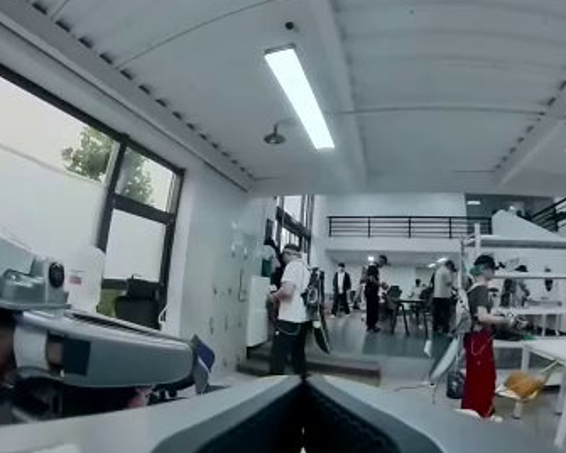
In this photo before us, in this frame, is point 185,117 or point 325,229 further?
point 325,229

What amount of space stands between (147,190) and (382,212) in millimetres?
3957

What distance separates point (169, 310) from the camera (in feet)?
9.427

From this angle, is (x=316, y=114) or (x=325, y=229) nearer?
(x=316, y=114)

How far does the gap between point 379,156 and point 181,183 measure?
8.344 feet

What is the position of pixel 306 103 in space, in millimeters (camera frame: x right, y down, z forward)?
(162, -908, 1808)

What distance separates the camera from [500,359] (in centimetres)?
251.4

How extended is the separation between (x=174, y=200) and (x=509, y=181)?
4.510m

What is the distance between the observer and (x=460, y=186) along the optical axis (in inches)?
120.26

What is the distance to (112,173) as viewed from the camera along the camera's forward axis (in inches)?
93.15

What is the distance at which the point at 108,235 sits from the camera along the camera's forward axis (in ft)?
7.764

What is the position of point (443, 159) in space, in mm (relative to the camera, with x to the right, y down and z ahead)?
(2009, -891, 2853)

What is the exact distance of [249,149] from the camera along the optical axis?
130.32 inches

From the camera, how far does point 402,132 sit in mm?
2514

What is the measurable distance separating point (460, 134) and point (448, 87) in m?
0.786

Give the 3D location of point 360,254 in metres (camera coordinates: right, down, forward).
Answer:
(1.463, 0.514, 4.634)

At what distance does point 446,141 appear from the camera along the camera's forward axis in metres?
2.486

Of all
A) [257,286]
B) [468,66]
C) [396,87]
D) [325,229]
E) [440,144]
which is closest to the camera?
[468,66]

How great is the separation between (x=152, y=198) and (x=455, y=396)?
414.3 cm

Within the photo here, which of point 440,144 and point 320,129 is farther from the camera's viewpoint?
point 440,144

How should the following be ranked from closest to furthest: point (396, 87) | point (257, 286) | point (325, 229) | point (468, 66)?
1. point (468, 66)
2. point (396, 87)
3. point (257, 286)
4. point (325, 229)

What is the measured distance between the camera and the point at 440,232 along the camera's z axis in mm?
4255

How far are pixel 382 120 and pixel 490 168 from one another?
1.822 meters
